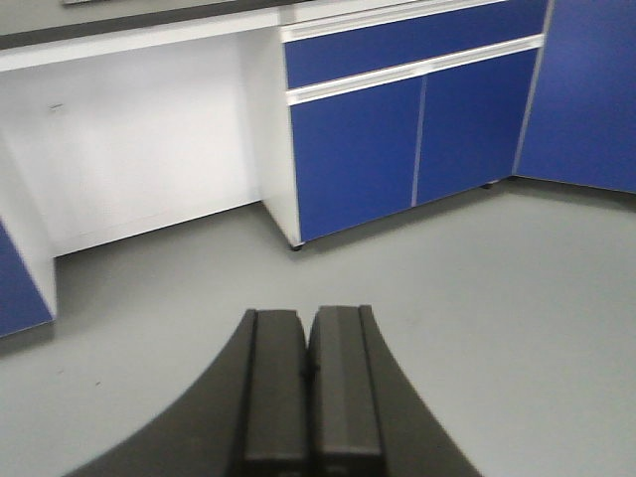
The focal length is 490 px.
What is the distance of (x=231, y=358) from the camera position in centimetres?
9.6

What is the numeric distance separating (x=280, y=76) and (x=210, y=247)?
63.2cm

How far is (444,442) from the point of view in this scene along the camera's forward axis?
0.077m

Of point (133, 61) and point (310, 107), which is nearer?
point (310, 107)

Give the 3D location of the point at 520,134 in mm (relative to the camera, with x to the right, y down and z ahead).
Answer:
(667, -262, 1539)

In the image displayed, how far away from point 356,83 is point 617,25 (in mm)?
715

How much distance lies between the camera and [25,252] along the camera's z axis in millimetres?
1130

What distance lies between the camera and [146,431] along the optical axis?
0.074 metres

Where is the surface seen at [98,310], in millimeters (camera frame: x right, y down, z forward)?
(-561, 249, 1336)

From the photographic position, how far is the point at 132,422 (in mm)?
1053

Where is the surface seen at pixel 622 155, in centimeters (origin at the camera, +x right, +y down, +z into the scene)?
(93.8, -18.7, 146.6)

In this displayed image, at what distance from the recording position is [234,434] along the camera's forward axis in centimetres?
7.5

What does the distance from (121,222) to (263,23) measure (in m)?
0.804

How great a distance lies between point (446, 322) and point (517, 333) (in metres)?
0.162

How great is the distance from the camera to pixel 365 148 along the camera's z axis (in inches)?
51.77

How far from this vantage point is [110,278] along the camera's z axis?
1.440m

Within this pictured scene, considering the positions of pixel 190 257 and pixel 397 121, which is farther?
pixel 190 257

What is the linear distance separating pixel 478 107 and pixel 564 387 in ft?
2.513

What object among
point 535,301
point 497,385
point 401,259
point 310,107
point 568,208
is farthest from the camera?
point 568,208

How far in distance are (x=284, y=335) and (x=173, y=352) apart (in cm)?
117.6

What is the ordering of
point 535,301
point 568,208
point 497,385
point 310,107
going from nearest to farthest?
point 497,385, point 310,107, point 535,301, point 568,208

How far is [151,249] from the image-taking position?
1.538 m

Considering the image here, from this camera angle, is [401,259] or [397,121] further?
[401,259]
